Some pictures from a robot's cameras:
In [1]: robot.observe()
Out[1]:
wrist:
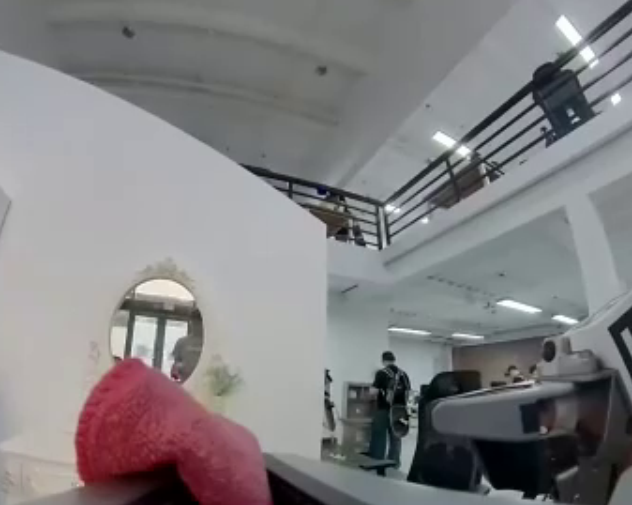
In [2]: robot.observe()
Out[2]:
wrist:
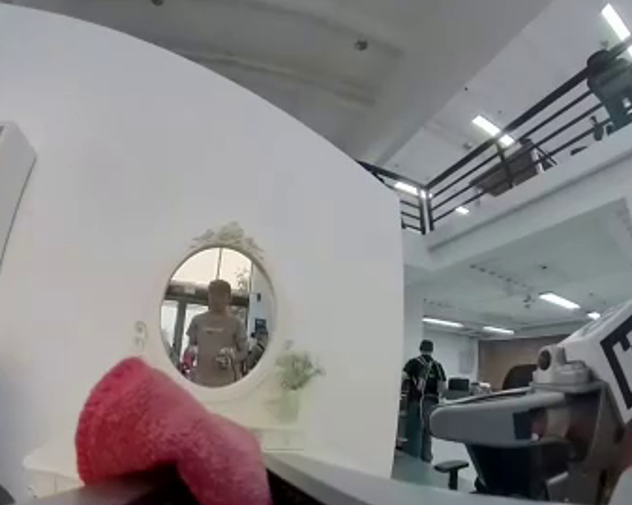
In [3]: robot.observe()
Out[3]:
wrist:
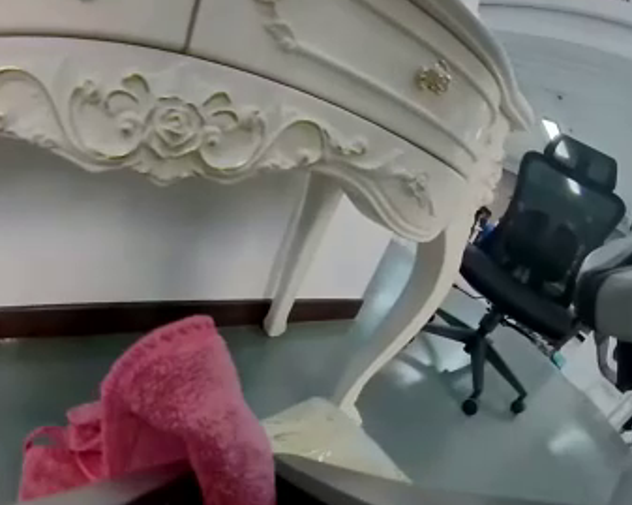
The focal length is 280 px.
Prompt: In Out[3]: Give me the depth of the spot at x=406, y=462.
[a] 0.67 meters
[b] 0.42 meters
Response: a

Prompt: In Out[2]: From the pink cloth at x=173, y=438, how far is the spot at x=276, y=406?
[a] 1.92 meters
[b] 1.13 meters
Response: b

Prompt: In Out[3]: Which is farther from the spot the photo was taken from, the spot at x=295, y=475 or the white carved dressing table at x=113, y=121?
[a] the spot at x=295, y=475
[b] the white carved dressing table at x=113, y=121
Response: b

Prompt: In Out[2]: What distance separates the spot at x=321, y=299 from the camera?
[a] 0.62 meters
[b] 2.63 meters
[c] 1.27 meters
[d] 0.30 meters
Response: c

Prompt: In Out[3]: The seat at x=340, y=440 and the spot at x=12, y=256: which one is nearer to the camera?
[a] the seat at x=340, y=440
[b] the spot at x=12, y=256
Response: a

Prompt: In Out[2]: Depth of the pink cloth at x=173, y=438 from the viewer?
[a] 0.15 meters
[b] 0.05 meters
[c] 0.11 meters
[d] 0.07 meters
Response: b

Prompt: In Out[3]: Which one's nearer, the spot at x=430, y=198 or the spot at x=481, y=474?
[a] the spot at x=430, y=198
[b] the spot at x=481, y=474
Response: a

